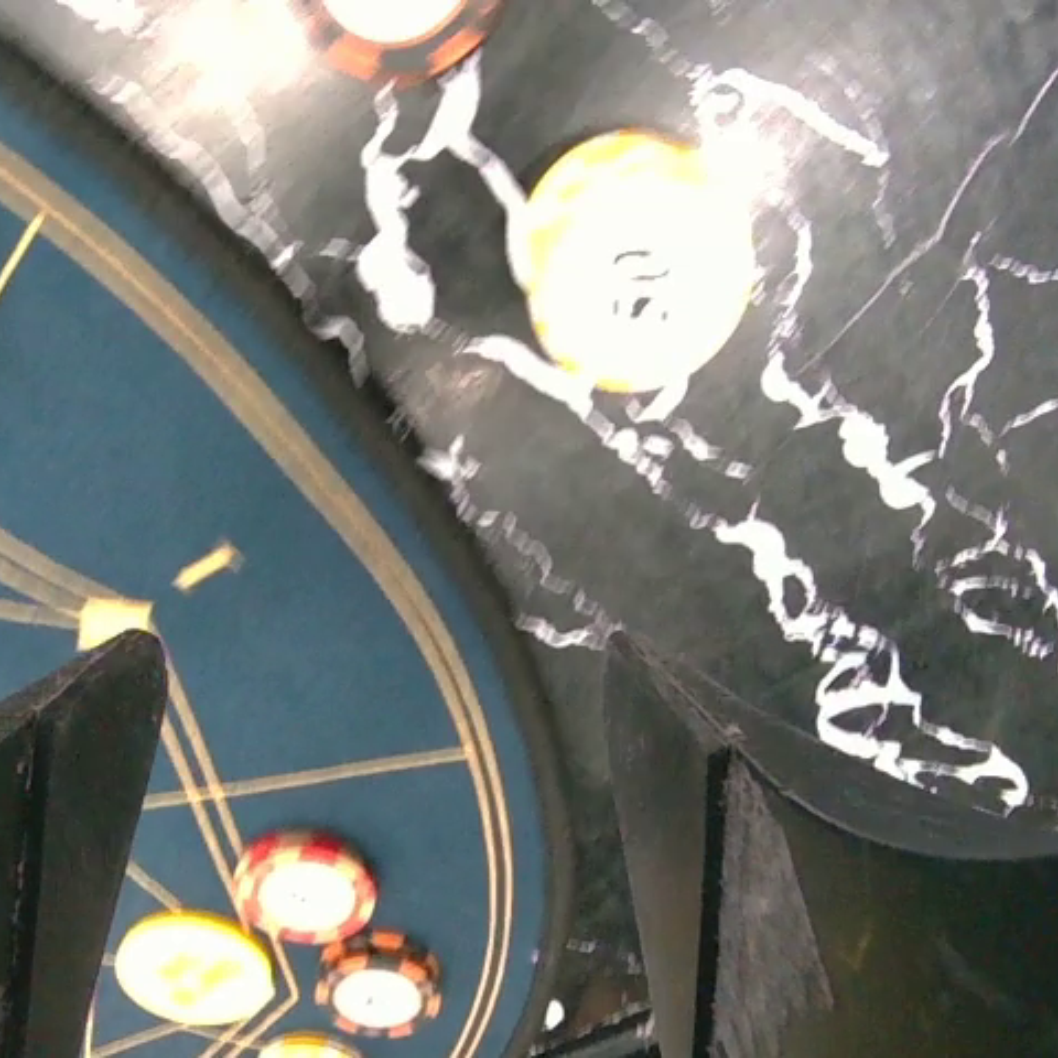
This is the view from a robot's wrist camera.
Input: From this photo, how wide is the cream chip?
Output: 4.1 cm
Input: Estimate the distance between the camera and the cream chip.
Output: 17.2 cm
